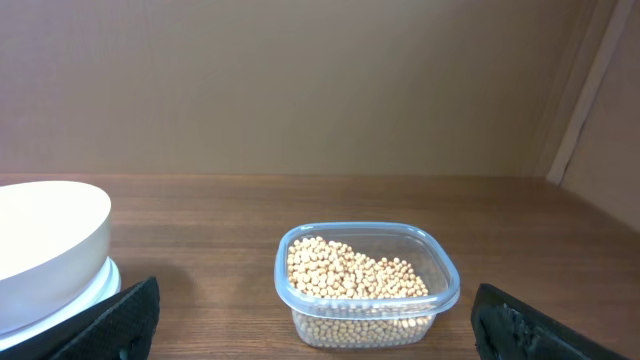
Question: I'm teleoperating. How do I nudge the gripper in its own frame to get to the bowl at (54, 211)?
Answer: Left: 27.9 cm / down: 10.0 cm / forward: 22.0 cm.

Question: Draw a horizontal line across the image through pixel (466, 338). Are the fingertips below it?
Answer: No.

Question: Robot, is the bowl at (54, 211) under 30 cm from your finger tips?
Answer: No.

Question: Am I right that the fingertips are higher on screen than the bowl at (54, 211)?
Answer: No.

